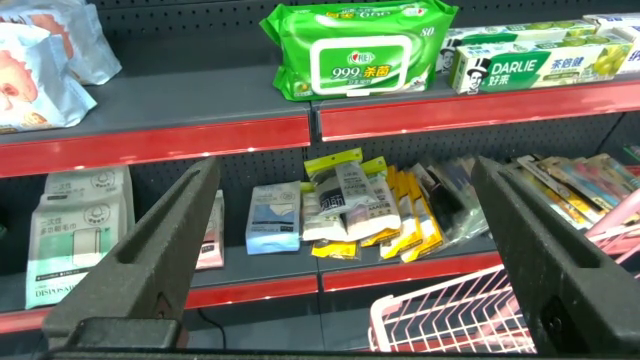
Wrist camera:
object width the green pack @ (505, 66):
5.5 centimeters.
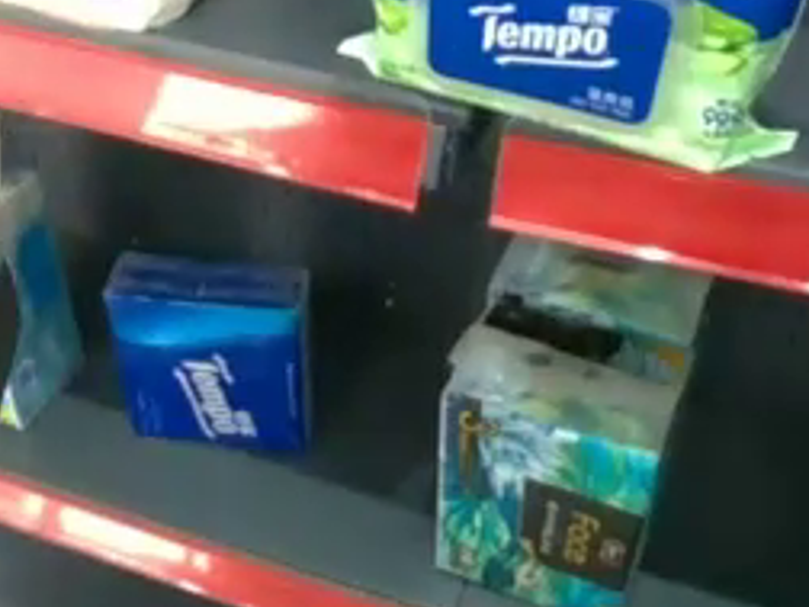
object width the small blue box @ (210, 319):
14.7 centimeters.
